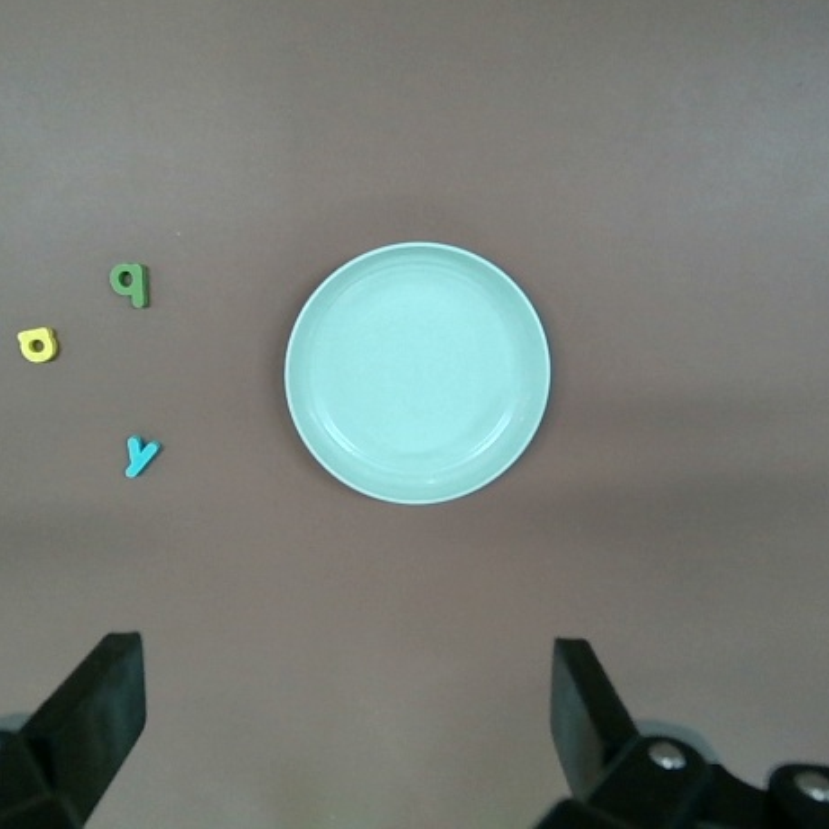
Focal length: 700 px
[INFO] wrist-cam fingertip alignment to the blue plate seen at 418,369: Right 0.028 m / up 0.039 m.
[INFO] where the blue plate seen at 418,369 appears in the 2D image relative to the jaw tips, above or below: Above.
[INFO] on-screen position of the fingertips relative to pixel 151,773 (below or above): Above.
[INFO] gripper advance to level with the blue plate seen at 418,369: 0.385 m.
